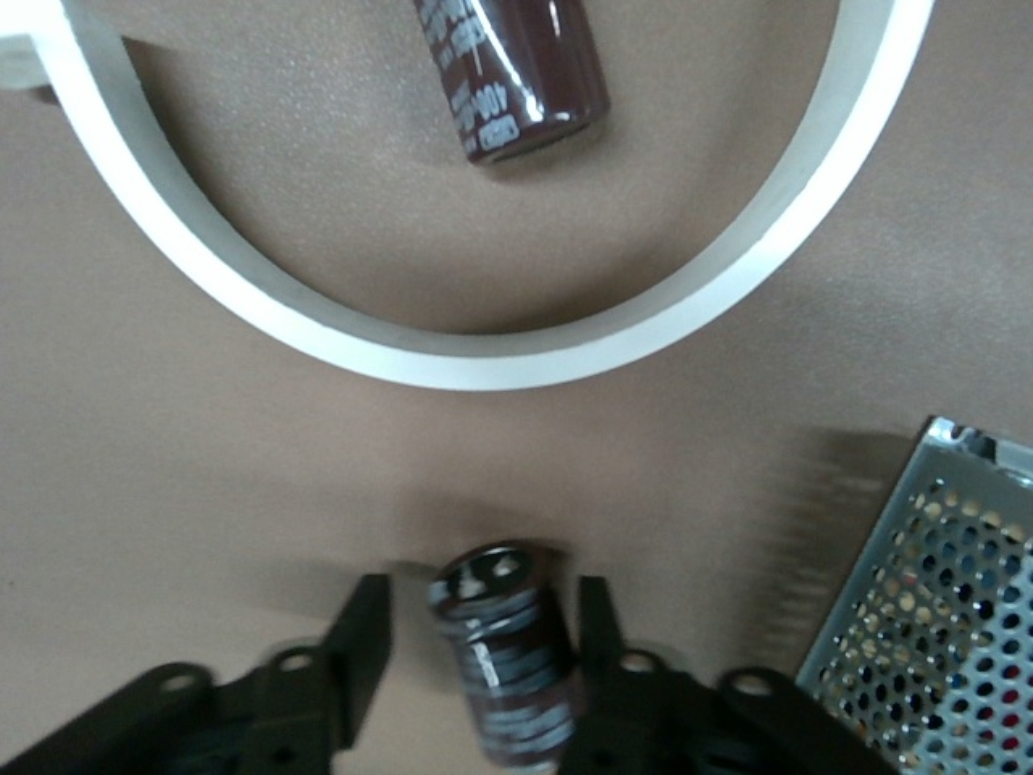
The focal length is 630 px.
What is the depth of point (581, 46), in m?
0.114
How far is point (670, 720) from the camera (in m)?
0.104
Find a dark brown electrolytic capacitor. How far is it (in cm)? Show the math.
Position in the image: (504, 654)
Edge pixels: (458, 669), (571, 647)
Size in pixels = sqrt((571 - 458)**2 + (669 - 647)**2) = 115 px
Actual size ~ 2.7 cm
Depth = focal length * actual size / size in pixels = 630 * 2.7 / 115 = 14.8 cm
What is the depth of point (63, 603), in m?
0.163
